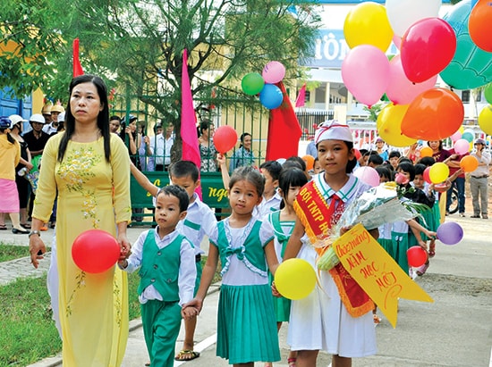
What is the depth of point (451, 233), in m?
7.645
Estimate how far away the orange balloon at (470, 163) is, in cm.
1048.4
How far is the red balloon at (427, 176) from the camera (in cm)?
951.6
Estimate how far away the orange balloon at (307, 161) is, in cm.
1038.3
